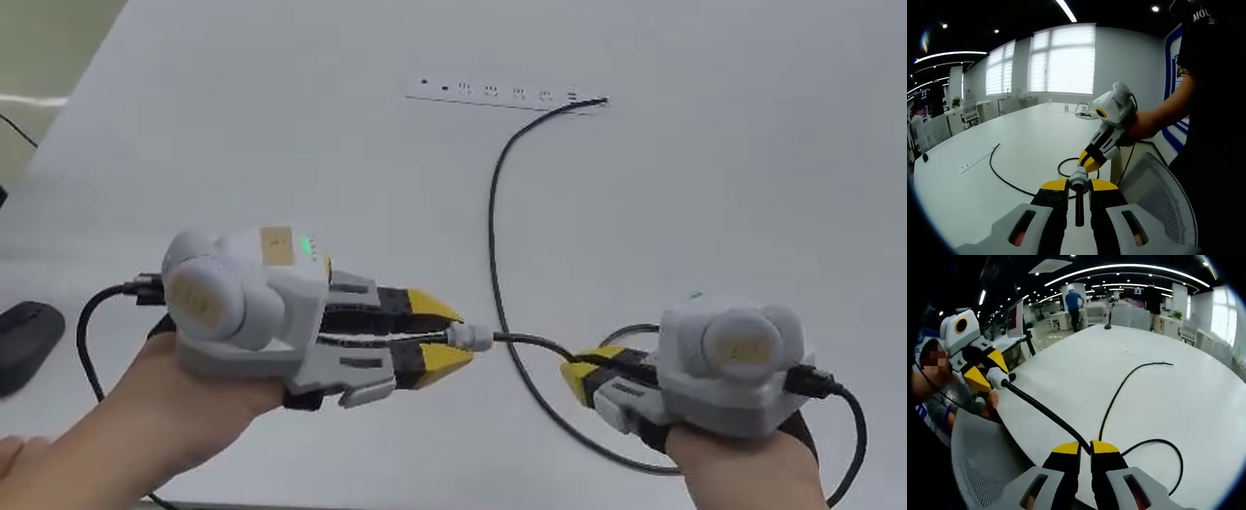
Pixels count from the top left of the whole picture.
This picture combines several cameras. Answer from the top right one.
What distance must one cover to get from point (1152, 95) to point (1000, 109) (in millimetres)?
4103

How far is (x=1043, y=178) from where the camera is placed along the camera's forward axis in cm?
36.5

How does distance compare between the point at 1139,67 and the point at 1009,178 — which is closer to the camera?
the point at 1009,178

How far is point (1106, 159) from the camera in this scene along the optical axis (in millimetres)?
226

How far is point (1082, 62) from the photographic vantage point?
7.231ft

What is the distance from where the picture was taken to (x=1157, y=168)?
21.1cm

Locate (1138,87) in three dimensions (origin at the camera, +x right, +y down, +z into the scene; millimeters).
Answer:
(1250, -856, 1955)

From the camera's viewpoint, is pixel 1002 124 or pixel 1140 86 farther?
pixel 1140 86

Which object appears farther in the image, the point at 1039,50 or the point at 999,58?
the point at 999,58

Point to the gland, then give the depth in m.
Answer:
[1077, 178], 0.112 m

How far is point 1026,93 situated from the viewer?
281.4 centimetres

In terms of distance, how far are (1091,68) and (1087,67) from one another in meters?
0.09

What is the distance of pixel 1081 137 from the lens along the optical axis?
2.350 feet

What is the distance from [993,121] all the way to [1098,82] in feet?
6.72

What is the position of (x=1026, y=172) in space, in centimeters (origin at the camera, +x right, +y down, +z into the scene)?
(-20.3, 16.9, 38.2)

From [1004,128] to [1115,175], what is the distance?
59.23 inches

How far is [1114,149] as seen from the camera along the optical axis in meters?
0.21

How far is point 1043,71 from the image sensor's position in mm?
2518
